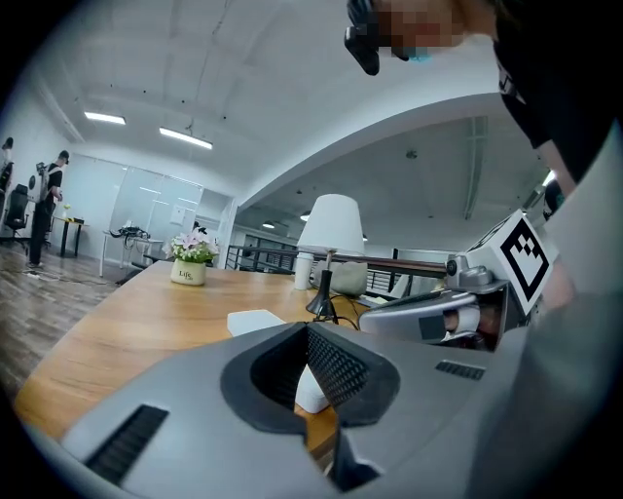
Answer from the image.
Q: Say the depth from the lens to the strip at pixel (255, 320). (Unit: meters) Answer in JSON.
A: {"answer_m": 0.25}
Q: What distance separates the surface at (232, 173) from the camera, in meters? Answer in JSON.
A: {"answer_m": 3.62}
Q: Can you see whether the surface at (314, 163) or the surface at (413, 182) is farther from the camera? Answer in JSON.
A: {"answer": "surface at (413, 182)"}
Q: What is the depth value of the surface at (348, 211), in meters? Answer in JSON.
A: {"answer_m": 0.41}
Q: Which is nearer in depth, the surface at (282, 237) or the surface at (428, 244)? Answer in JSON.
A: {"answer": "surface at (428, 244)"}
